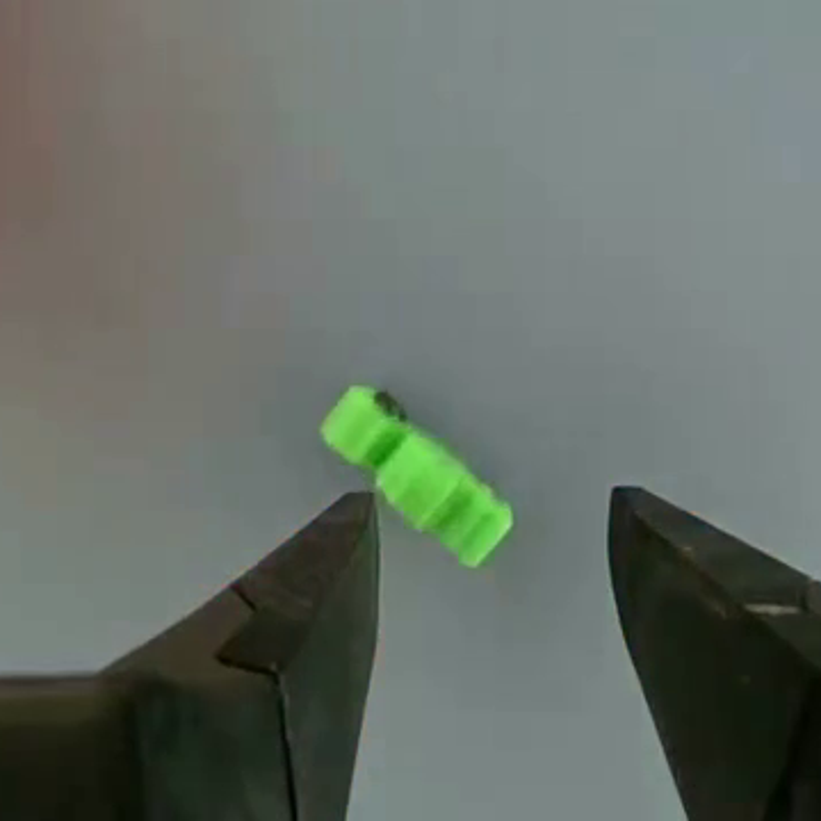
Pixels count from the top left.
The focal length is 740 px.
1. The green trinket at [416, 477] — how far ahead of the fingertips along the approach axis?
11 millimeters.
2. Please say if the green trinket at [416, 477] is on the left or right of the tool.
Left.
